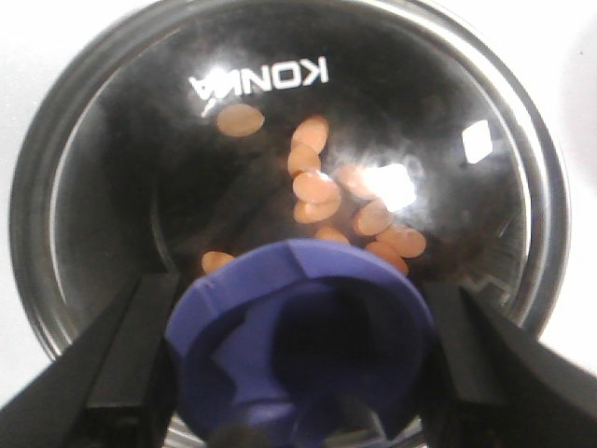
* **the surface at [312, 208] depth estimate (millimetres):** 241
* **the surface at [527, 99] depth estimate (millimetres):** 153
* **the surface at [384, 402] depth estimate (millimetres):** 89
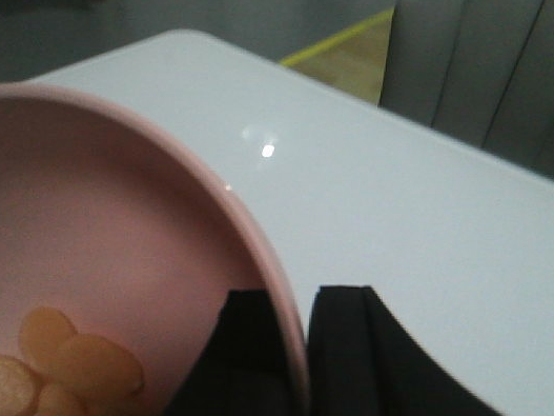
* **the surface at [405, 180] depth estimate (millimetres):** 552
* **the surface at [248, 216] depth estimate (millimetres):** 102
* **the surface at [11, 390] depth estimate (millimetres):** 151
